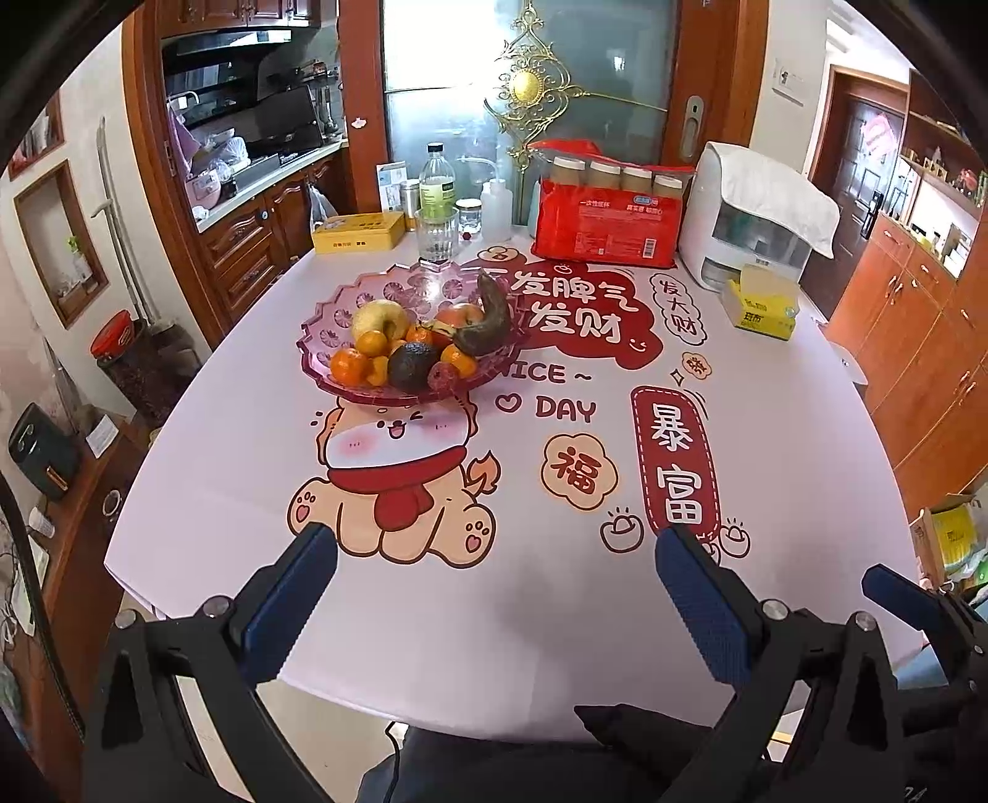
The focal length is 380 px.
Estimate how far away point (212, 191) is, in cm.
97.4
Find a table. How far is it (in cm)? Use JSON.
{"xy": [246, 445], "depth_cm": 39.1}
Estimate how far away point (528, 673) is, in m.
0.259
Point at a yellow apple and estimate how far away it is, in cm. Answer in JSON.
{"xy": [380, 318], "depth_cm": 43.2}
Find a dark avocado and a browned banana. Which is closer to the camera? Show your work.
Dark avocado: at (410, 365), depth: about 38.9 cm
Browned banana: at (487, 315), depth: about 42.9 cm
Compare the depths: 38.9 < 42.9
Closer to the camera: dark avocado
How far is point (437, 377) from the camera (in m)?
0.386
